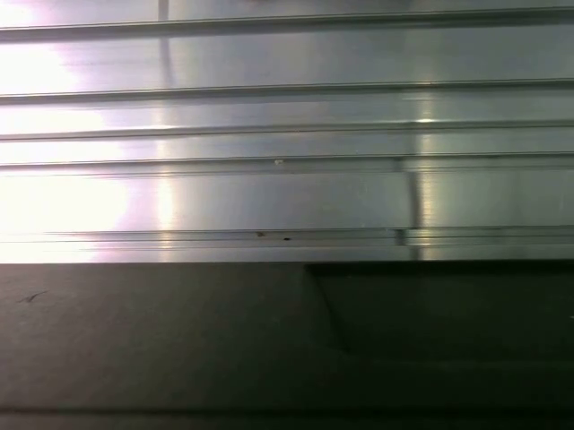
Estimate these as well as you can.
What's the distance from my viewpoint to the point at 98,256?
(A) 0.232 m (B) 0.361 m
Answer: (A)
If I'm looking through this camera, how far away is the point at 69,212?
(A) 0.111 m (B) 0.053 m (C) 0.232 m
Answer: (C)
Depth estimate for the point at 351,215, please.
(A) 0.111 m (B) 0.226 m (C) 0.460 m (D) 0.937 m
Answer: (B)
